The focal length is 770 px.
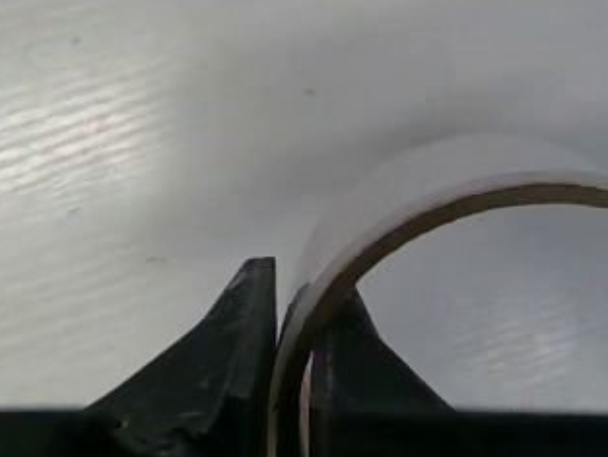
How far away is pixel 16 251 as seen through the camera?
0.255m

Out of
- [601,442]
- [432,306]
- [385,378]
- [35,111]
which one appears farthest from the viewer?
[432,306]

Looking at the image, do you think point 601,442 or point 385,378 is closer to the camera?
point 601,442

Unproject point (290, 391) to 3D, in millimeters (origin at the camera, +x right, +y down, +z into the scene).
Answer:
(-2, 24, 114)

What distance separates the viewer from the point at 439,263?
0.902ft

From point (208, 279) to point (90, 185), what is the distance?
0.050 m

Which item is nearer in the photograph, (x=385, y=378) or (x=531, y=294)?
(x=385, y=378)

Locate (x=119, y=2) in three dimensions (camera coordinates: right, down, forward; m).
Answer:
(-0.060, -0.074, 0.248)

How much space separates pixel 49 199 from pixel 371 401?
19.6 cm

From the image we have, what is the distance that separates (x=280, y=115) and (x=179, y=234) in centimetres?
5.3

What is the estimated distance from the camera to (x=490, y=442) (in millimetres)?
34

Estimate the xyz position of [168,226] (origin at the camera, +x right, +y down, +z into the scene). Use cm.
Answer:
(-4.6, -0.1, 26.1)

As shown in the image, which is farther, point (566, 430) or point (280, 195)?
point (280, 195)

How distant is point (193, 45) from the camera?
0.253 m

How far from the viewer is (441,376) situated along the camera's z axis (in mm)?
281

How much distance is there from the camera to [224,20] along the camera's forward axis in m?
0.253

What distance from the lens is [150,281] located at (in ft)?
0.861

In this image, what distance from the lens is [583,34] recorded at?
270 mm

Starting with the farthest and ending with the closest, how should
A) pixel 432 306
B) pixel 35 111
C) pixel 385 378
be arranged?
pixel 432 306, pixel 35 111, pixel 385 378

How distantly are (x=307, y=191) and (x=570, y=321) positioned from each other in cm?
11.2

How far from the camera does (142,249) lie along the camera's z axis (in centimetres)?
26.1

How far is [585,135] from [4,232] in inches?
8.12

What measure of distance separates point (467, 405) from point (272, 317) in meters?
0.185
